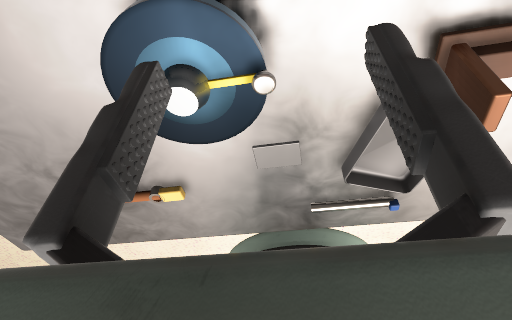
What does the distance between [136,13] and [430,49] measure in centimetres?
28.0

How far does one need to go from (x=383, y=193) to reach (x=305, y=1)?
0.316 m

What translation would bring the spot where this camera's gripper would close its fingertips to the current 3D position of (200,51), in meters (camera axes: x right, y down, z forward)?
(-0.051, -0.056, 0.152)

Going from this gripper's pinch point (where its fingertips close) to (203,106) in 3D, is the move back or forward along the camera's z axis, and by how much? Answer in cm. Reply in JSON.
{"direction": "forward", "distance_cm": 19.3}

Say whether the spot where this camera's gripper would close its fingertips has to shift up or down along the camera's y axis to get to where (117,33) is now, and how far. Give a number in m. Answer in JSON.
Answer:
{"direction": "up", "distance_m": 0.068}

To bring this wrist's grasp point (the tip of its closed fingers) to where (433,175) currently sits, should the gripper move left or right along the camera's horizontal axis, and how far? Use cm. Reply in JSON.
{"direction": "right", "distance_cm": 4.2}

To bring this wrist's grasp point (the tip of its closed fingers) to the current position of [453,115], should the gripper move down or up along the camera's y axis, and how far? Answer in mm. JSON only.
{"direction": "down", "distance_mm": 29}

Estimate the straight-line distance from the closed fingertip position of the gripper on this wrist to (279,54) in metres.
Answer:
0.214

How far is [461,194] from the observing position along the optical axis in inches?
2.62

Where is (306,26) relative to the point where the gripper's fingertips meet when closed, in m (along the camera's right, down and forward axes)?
(0.047, -0.089, 0.180)

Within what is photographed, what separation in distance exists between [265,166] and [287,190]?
68 millimetres

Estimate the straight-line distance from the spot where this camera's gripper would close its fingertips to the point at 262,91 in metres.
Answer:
0.159

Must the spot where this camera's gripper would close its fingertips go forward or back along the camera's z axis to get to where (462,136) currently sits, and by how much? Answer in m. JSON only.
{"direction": "back", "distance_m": 0.058}

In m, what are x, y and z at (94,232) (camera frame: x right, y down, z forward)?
(-0.043, 0.019, 0.085)

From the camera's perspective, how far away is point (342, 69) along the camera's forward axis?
0.341m

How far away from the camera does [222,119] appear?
0.336 meters

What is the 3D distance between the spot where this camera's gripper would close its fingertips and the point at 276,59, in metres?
0.217

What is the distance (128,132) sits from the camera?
0.101 meters

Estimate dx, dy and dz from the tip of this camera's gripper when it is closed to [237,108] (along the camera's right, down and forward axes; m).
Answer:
(-0.021, -0.013, 0.197)

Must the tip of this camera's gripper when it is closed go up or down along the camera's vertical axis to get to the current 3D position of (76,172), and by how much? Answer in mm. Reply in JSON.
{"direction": "down", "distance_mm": 43}
